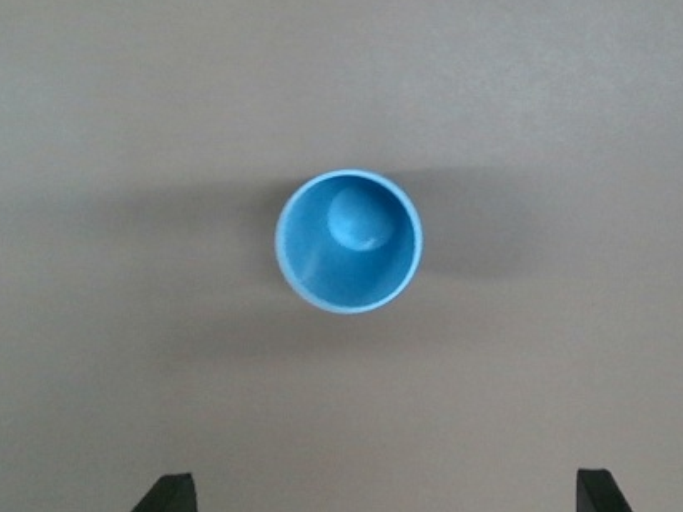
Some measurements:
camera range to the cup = 18.1 in.
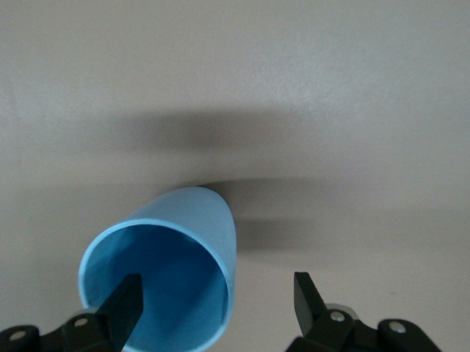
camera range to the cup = 9.3 in.
